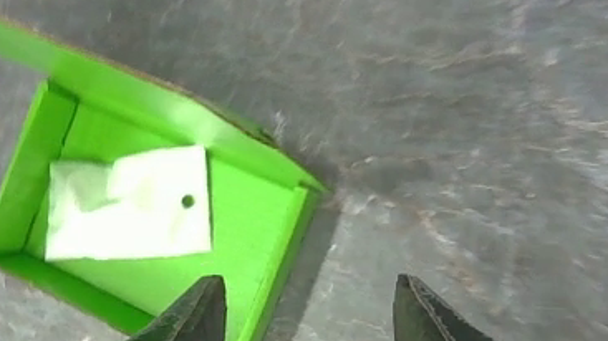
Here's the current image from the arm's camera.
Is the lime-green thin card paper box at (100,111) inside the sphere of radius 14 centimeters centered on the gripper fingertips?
Nope.
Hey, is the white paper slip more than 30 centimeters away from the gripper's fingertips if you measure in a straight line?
Nope.
